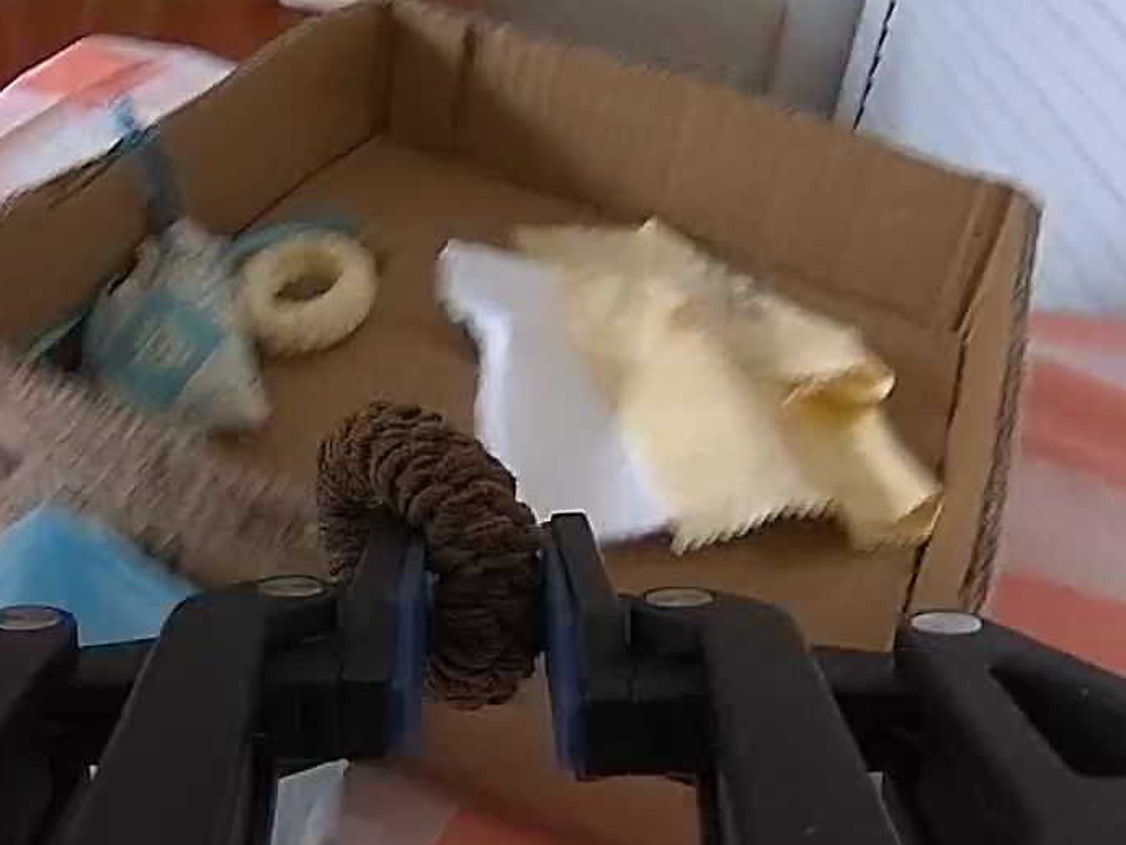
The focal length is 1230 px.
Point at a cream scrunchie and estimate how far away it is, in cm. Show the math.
Location: (303, 290)
Edges: (243, 308), (376, 274)
Size in pixels = sqrt((376 - 243)**2 + (308 - 274)**2) = 137 px
Actual size ~ 4.2 cm
Distance = focal length * actual size / size in pixels = 1230 * 4.2 / 137 = 37.7 cm
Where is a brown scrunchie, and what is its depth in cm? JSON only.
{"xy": [394, 460], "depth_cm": 13.5}
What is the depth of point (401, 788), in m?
0.263
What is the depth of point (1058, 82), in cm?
66.4
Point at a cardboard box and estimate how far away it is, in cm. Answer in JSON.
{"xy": [440, 128], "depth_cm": 46.9}
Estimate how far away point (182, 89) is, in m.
0.527
